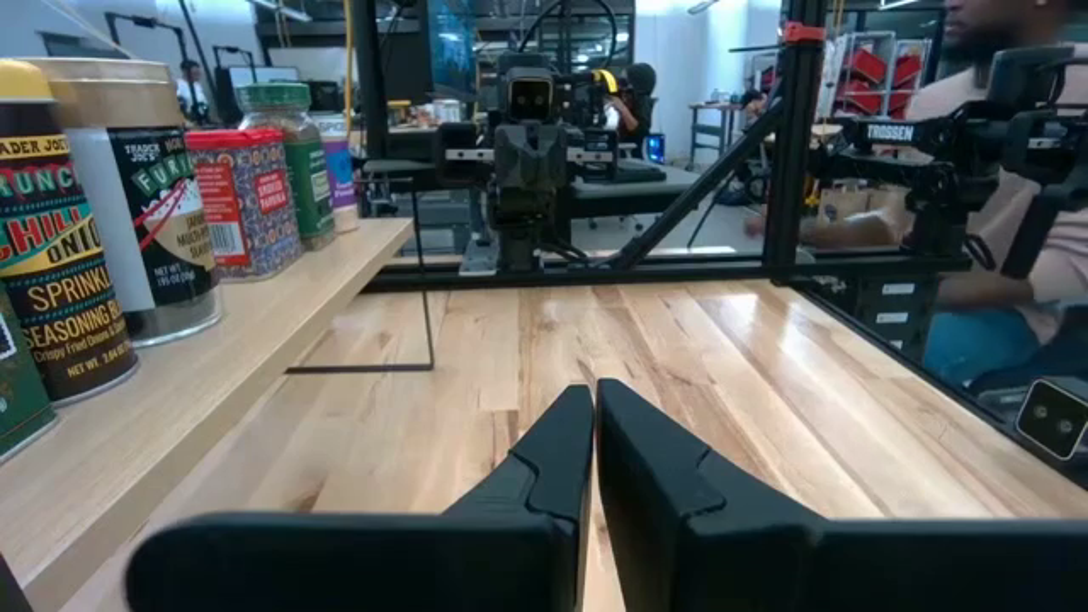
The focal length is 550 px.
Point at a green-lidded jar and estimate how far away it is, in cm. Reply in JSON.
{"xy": [274, 102], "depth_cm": 36.0}
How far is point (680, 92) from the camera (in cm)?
490.0
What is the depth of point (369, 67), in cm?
102.1
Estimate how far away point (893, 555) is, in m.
0.034
